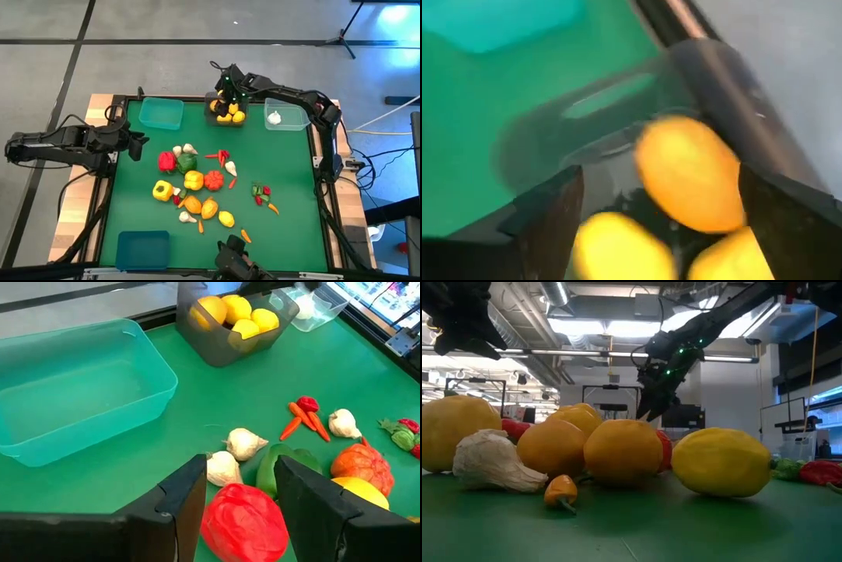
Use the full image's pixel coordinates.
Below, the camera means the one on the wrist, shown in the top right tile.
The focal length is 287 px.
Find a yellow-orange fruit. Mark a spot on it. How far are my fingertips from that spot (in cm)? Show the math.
Where the fingertips would meet: at (655, 178), depth ~ 10.9 cm
Yellow-orange fruit: at (689, 174), depth ~ 17.9 cm
Forward = object depth - fingertip depth = 17.9 - 10.9 = 7.0 cm
Right of the fingertips ~ 2.8 cm
Down from the fingertips ~ 1.0 cm
Distance = sqrt(forward**2 + right**2 + down**2) = sqrt(7.0**2 + 2.8**2 + 1.0**2) = 7.6 cm
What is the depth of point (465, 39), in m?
0.222
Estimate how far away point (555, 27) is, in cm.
25.2
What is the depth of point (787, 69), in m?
0.253
